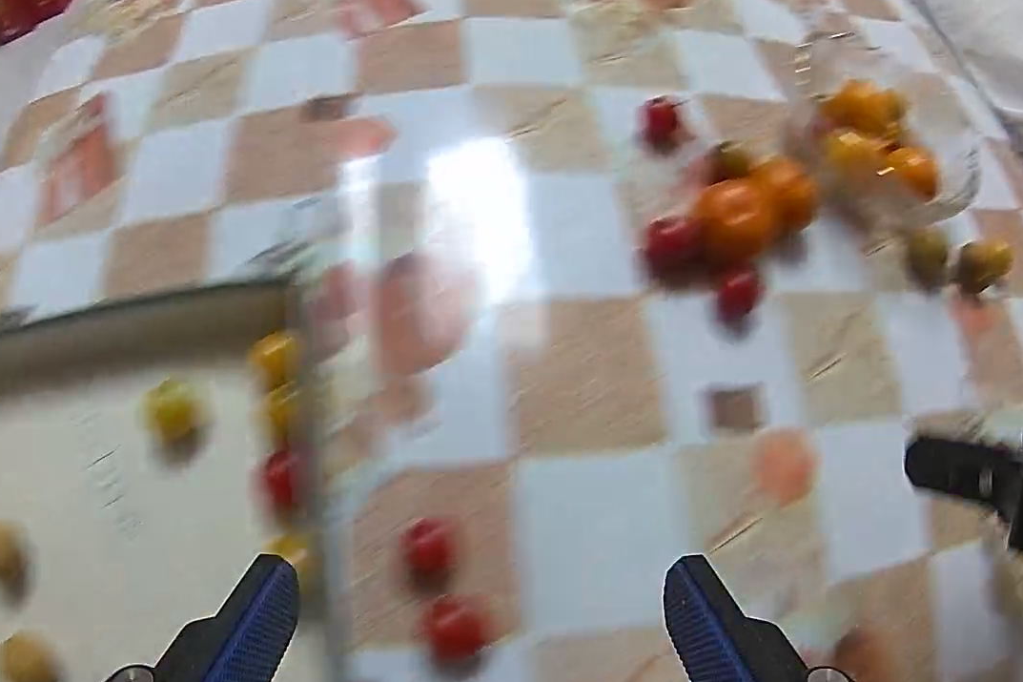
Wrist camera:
**Question:** gripper aperture needed for the stalked red tomato at (456, 630)?
**Answer:** 2.0 cm

**Question:** Estimate the distance between the camera and the stalked red tomato at (456, 630).
**Answer:** 18.2 cm

